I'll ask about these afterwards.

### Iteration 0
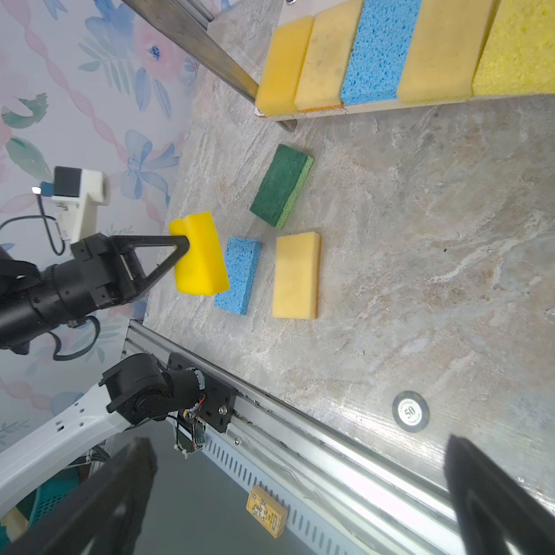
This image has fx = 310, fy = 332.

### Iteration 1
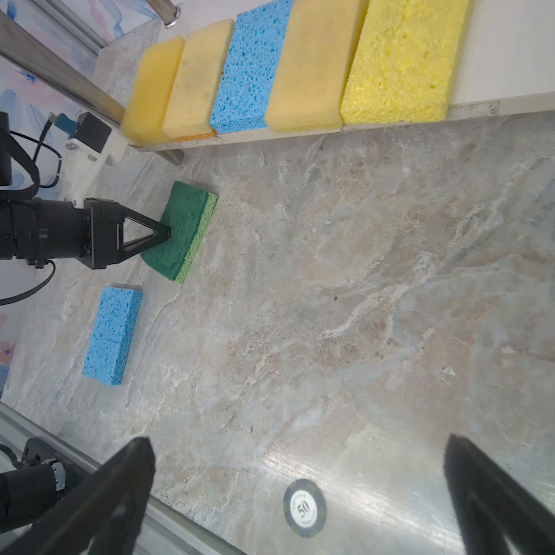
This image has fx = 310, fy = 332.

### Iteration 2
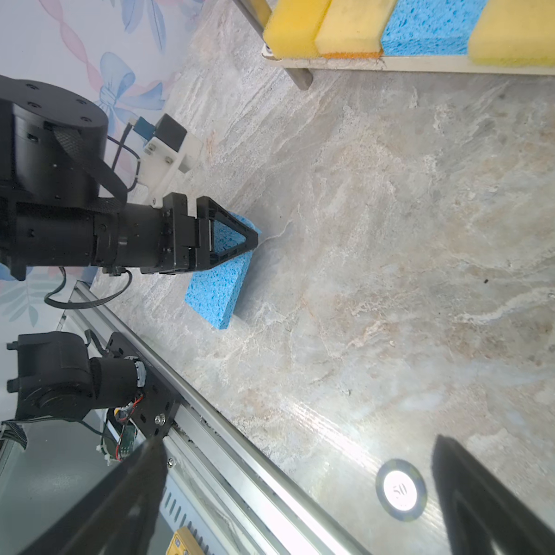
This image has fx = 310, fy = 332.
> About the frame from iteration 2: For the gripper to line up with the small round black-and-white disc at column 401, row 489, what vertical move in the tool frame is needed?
167 mm down
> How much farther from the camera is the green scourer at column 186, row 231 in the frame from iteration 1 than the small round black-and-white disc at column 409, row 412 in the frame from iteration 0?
56 mm
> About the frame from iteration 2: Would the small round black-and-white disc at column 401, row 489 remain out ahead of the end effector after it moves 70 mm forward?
Yes
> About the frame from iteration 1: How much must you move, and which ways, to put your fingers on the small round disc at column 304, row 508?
7 mm right, then 198 mm down, then 93 mm forward
